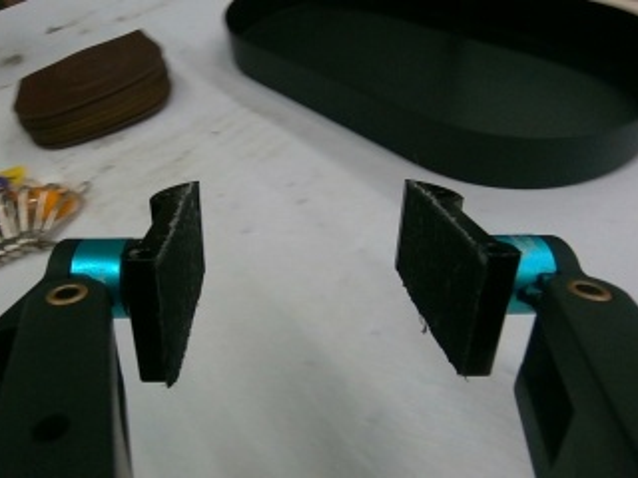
Input: For a 7 centimeters opening, is the brown leather pouch at (104, 88) narrow enough? Reply YES or NO.
Output: NO
Input: How far back from the lens is the black oval tray at (511, 90) in cm?
Output: 25.7 centimeters
